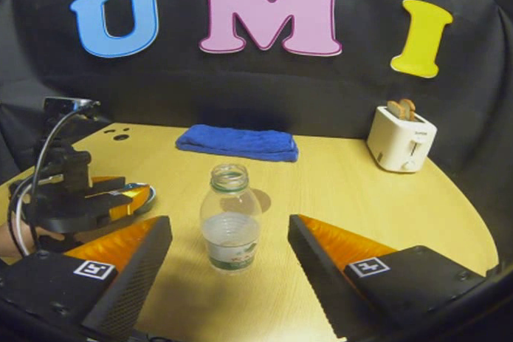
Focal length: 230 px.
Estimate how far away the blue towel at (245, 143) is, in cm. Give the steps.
Actual span ≈ 36.1 cm
Endpoints: (178, 138), (297, 147)
Apparent span = sqrt((297 - 178)^2 + (147 - 138)^2) = 119 px
Depth = focal length * actual span / apparent span = 230 * 36.1 / 119 = 69.8 cm
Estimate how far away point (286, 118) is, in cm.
67.3
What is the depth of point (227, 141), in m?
0.671
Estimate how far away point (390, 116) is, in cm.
49.3
